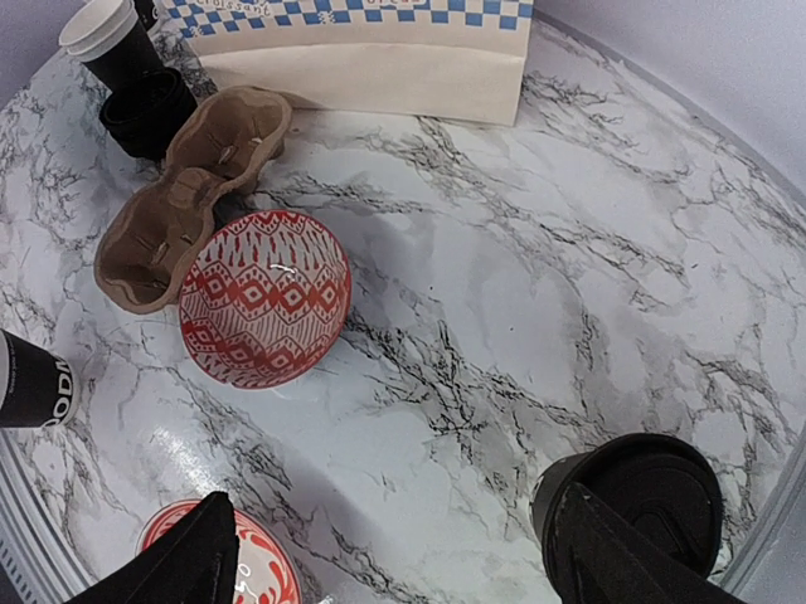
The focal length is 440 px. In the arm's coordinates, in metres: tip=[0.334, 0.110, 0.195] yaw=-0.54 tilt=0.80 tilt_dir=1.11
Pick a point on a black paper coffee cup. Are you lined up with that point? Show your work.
Black paper coffee cup: pixel (38, 380)
Spot straight below the gripper: (419, 473)
Gap right in the image ≈ -0.289 m
Gap up in the image ≈ 0.047 m
Image right, in the arm's axes = (cos(yaw), sin(yaw)) = (cos(-0.54), sin(-0.54)) = (0.858, -0.514)
Image up, in the arm's axes = (-sin(yaw), cos(yaw)) = (0.514, 0.858)
Move = gap right × image right + gap up × image up = -0.289 × (0.858, -0.514) + 0.047 × (0.514, 0.858) = (-0.224, 0.189) m
Target = tip + move = (0.334, 0.110) + (-0.224, 0.189) = (0.110, 0.299) m
Length of the move = √((-0.224)² + 0.189²) = 0.293 m
Lined up (within 0.02 m)? 0.293 ≥ 0.02, so no
